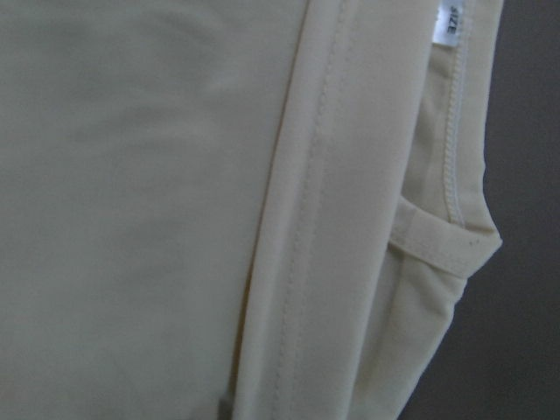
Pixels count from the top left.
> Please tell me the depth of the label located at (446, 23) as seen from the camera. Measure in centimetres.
15.7
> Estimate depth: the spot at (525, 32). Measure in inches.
6.4
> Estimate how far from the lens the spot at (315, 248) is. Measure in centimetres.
14.6
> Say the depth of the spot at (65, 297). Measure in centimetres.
13.2
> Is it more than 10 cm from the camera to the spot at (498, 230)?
yes
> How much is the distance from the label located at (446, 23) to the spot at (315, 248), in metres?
0.102
